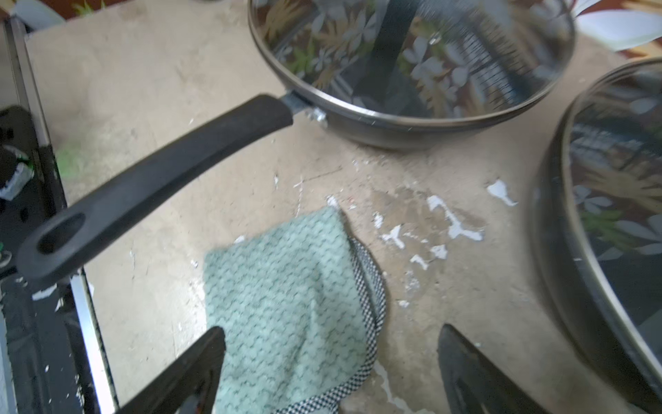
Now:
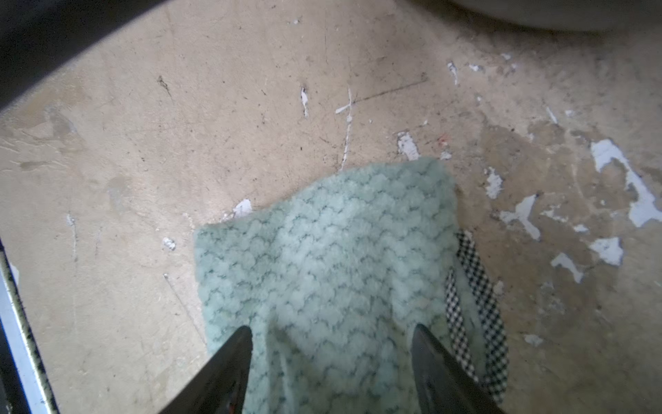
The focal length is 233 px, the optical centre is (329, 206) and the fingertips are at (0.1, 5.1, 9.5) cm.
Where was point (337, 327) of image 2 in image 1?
[287, 293]
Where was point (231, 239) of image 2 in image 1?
[226, 257]
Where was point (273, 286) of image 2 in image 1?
[248, 282]
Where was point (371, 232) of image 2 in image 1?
[302, 246]
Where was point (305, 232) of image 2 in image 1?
[271, 251]
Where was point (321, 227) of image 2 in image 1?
[279, 248]
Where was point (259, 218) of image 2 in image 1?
[242, 245]
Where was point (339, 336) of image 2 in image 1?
[289, 296]
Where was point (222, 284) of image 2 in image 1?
[218, 281]
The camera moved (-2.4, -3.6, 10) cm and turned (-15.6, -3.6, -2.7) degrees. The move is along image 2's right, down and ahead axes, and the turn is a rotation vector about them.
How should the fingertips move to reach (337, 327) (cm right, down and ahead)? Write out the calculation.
Same point in image 1: (287, 293)
Lens distortion: small
Without the rotation = (287, 293) rotated by (15.6, 3.6, 2.7) degrees = (302, 224)
Shift in y = 224 - 327 = -103 px
Pixels from centre = 224 - 206 = 18 px
Depth = (focal length * move down - pixels from centre * move ahead) / shift = (233 * (-3.6) - 18 * 10) / (-103) = (-838.8 - 180) / (-103) = -1018.8 / (-103) = 9.9 cm
Right of the camera ~ 0.3 cm
Down from the camera ~ 4.8 cm
Offset = (right, down, depth) - fingertips = (0.3, 4.8, 9.9) - (0.1, 5.1, 9.5) = (0.2, -0.3, 0.4) cm
Between the fingers? yes
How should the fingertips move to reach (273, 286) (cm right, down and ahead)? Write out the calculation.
Same point in image 1: (248, 282)
Lens distortion: small
Without the rotation = (248, 282) rotated by (15.6, 3.6, 2.7) degrees = (266, 212)
Shift in y = 212 - 286 = -74 px
Pixels from centre = 212 - 206 = 6 px
Depth = (focal length * move down - pixels from centre * move ahead) / shift = (233 * (-3.6) - 6 * 10) / (-74) = (-838.8 - 60) / (-74) = -898.8 / (-74) = 12.1 cm
Right of the camera ~ -2.9 cm
Down from the camera ~ 3.9 cm
Offset = (right, down, depth) - fingertips = (-2.9, 3.9, 12.1) - (0.1, 5.1, 9.5) = (-3.0, -1.2, 2.6) cm
Between the fingers? no
